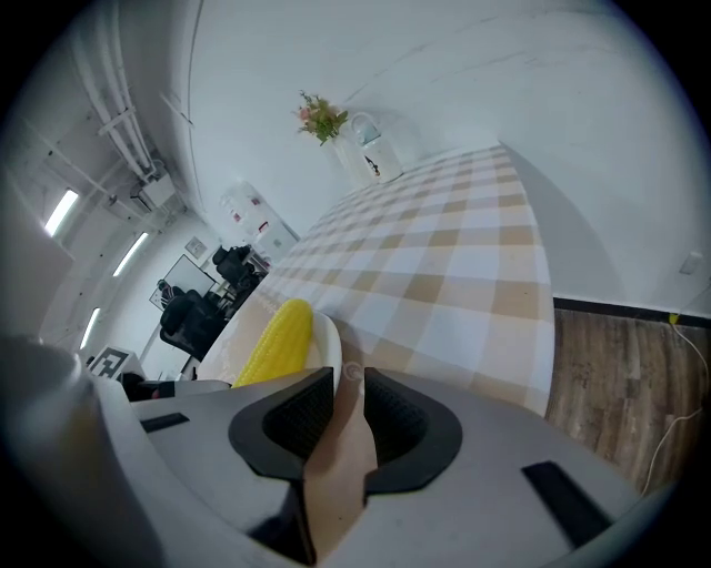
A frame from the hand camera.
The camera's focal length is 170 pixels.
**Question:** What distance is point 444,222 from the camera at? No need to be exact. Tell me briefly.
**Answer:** Point 444,222 sits 19 cm from the camera.

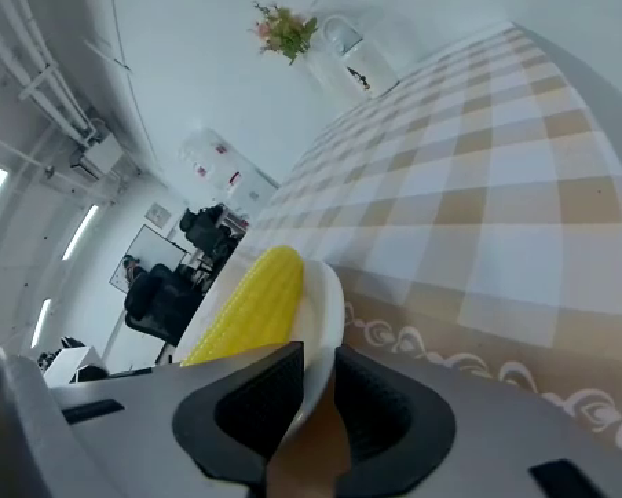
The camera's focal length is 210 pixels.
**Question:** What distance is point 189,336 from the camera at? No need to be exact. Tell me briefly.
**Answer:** Point 189,336 sits 41 cm from the camera.

